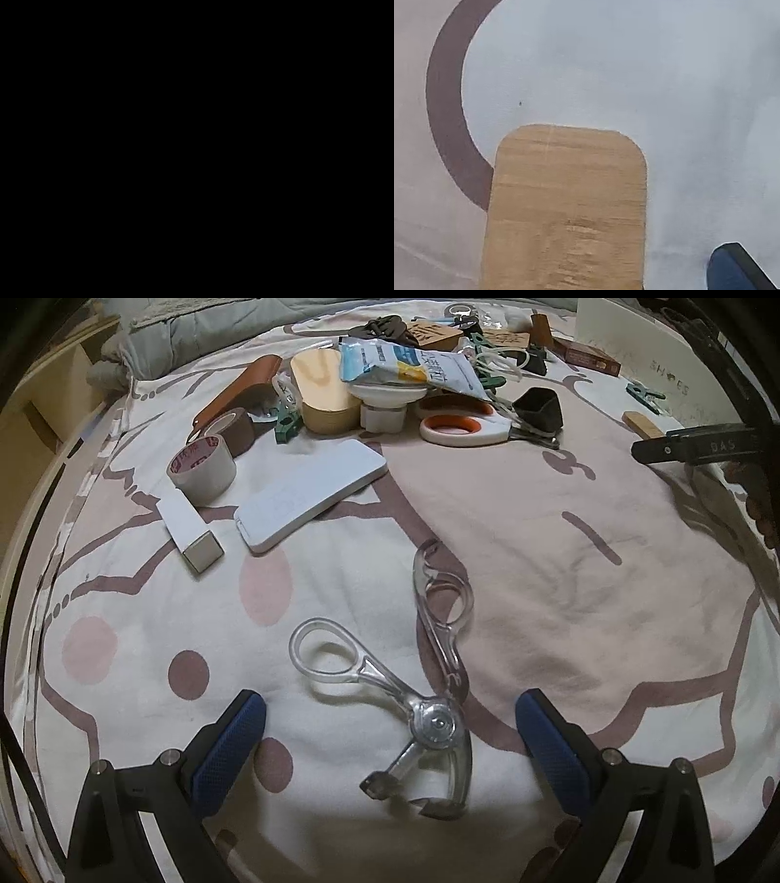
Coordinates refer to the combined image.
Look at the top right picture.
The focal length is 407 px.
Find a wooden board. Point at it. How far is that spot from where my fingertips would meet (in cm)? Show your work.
Where the fingertips would meet: at (541, 242), depth ≈ 12.9 cm
Wooden board: at (569, 230), depth ≈ 9.4 cm
Forward = object depth − fingertip depth = 9.4 − 12.9 = -3.5 cm
Right of the fingertips ≈ 0.6 cm
Down from the fingertips ≈ -1.3 cm
Straight-line distance = √(forward² + right² + down²) = √((-3.5)² + 0.6² + (-1.3)²) = 3.8 cm
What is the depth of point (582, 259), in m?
0.092
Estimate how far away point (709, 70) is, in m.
0.119
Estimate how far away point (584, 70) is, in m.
0.119
